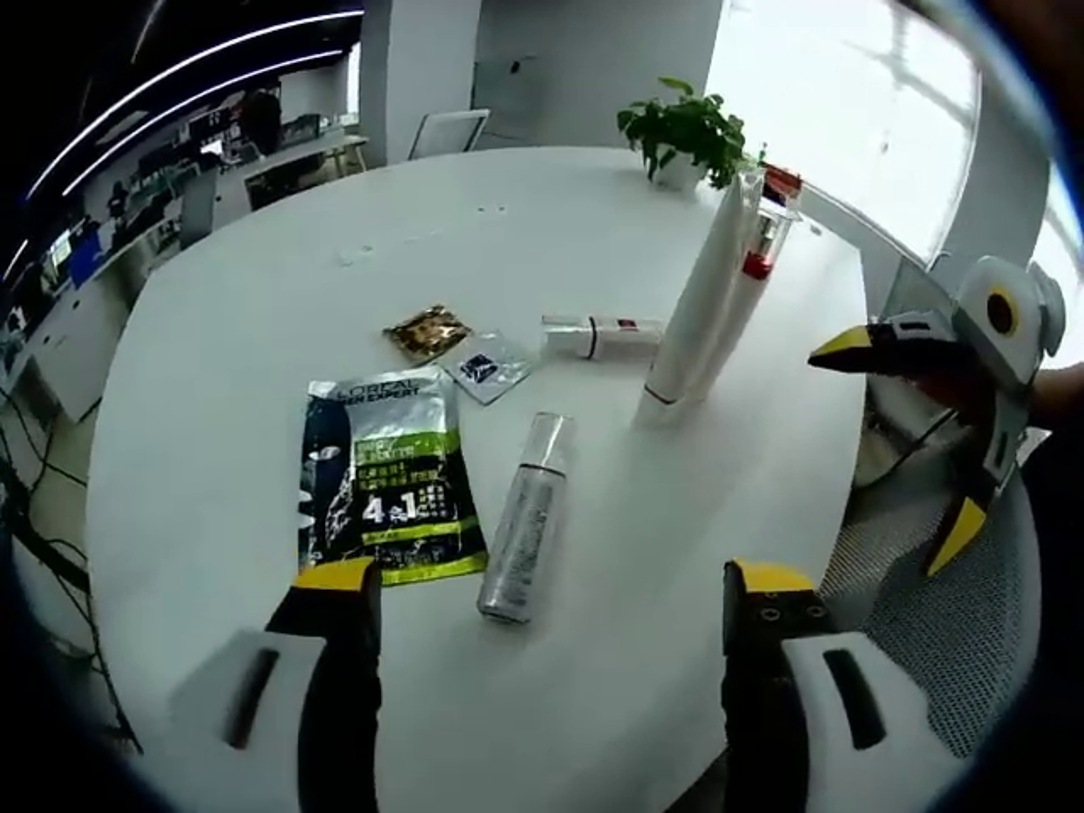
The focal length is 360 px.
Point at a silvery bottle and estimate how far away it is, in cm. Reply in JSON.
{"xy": [525, 519], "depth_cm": 17.4}
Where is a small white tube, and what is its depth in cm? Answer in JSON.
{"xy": [600, 336], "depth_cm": 28.0}
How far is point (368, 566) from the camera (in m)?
0.096
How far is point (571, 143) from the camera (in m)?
2.396
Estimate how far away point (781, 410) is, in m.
0.289
